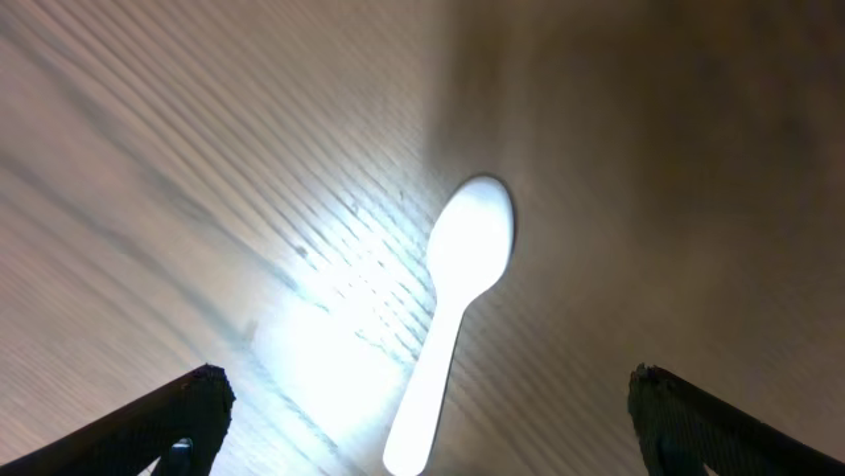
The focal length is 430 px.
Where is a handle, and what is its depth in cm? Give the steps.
Pixel: (417, 415)
Opposite edges: (408, 384), (443, 396)
Span in the image = sqrt((443 - 408)^2 + (396 - 384)^2) = 37 px
Actual span ≈ 1.8 cm
Depth = focal length * actual span / span in the image = 430 * 1.8 / 37 = 20.9 cm
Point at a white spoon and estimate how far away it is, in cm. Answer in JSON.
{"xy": [470, 242], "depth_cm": 18.1}
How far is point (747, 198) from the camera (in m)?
0.165
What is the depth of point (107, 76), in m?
0.182
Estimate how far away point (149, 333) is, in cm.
22.2
